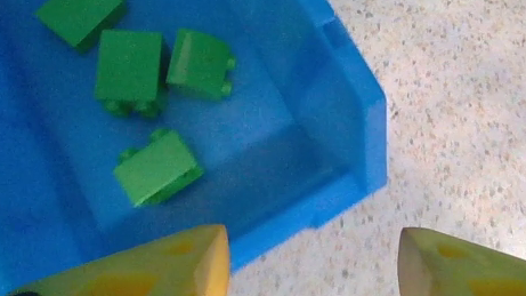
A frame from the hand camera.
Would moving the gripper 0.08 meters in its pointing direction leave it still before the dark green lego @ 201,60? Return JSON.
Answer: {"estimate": true}
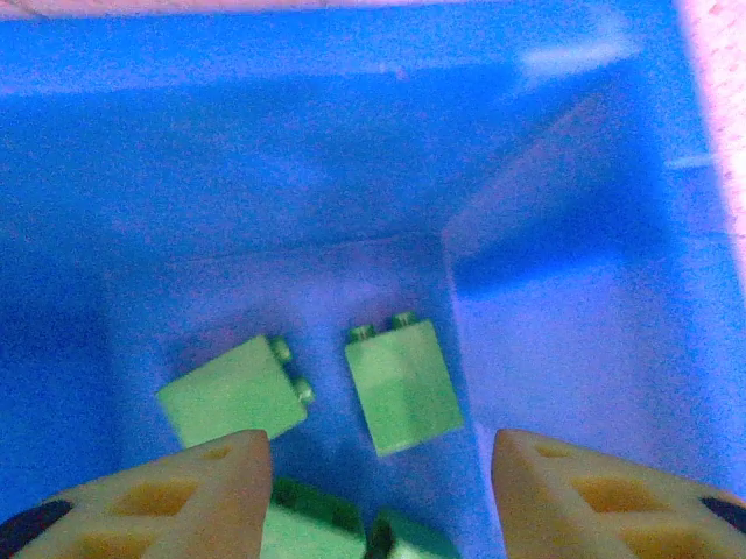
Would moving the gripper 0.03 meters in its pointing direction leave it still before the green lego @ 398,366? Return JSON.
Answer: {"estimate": true}
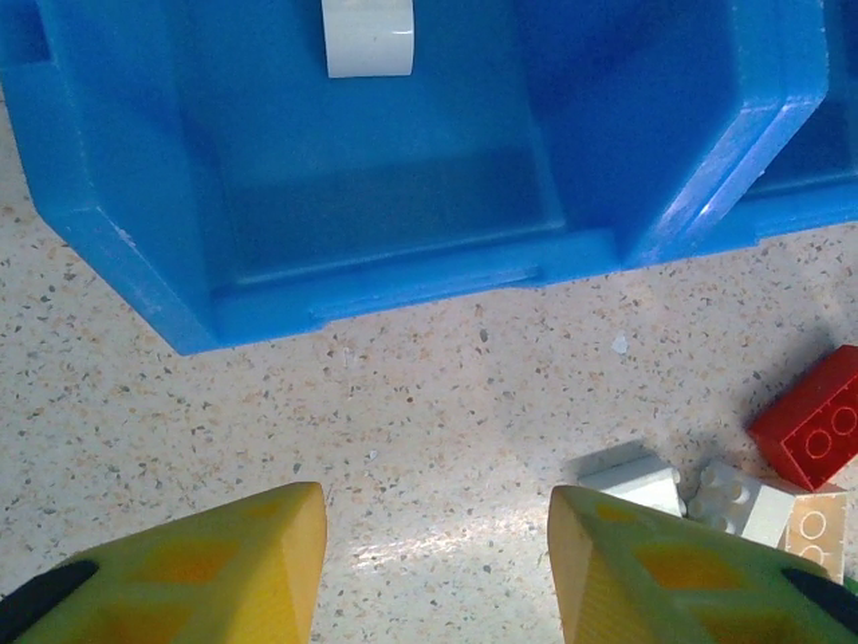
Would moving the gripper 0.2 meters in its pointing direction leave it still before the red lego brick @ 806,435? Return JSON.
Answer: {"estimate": false}
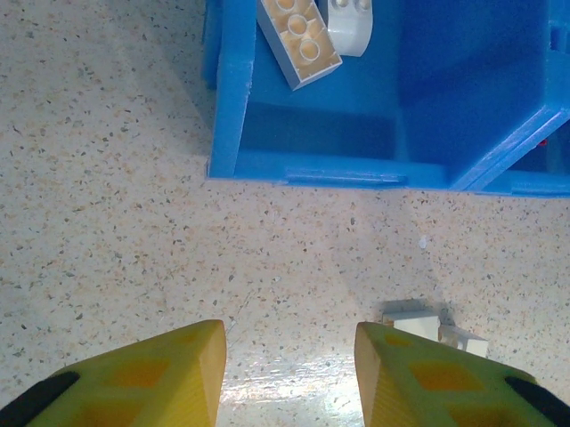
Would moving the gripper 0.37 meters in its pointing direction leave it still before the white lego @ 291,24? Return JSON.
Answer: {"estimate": false}
